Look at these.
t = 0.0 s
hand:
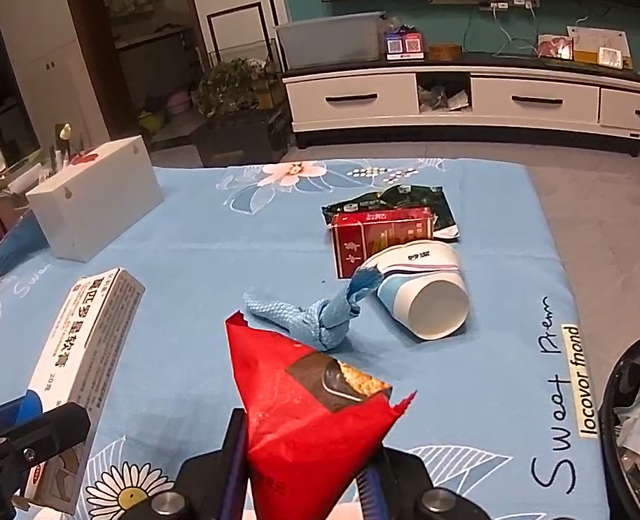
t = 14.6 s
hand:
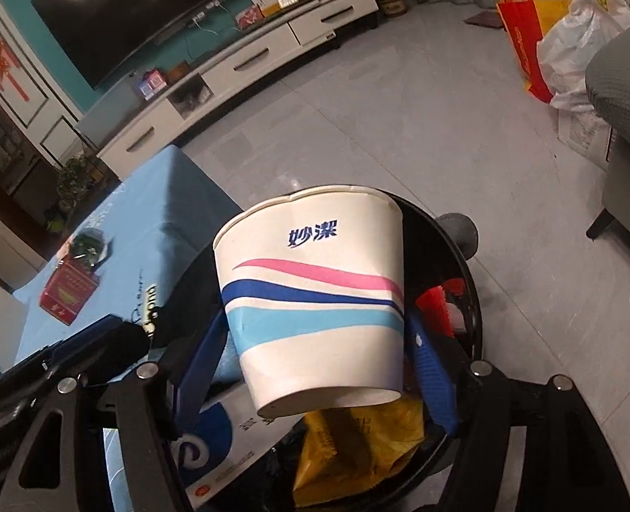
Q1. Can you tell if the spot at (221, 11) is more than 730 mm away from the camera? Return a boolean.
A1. true

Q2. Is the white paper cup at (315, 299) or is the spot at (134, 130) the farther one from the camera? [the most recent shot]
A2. the spot at (134, 130)

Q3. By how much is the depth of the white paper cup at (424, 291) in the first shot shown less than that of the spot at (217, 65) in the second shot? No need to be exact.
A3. 1139 mm

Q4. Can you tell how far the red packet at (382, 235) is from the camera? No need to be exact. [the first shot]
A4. about 384 mm

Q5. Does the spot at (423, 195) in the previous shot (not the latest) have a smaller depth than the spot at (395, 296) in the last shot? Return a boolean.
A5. false

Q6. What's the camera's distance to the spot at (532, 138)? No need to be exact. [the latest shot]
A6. about 639 mm

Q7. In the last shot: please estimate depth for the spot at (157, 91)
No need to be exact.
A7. about 1459 mm

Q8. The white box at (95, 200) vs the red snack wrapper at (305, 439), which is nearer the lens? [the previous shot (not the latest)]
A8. the red snack wrapper

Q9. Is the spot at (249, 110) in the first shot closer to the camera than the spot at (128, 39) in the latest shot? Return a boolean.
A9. false

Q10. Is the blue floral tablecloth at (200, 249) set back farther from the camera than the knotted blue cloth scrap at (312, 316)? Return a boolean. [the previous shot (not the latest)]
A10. true

